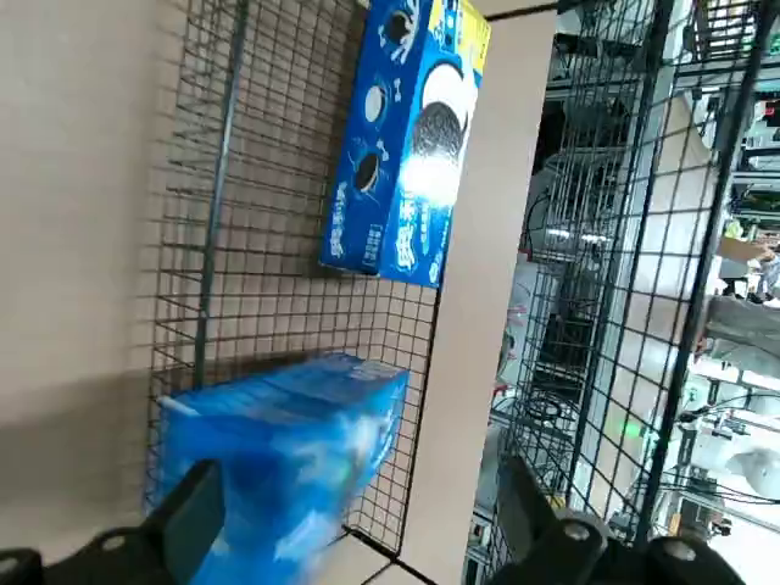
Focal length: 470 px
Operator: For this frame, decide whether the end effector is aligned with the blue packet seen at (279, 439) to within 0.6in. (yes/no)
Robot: No.
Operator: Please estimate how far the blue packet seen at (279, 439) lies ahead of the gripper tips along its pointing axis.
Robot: Around 1.5cm.
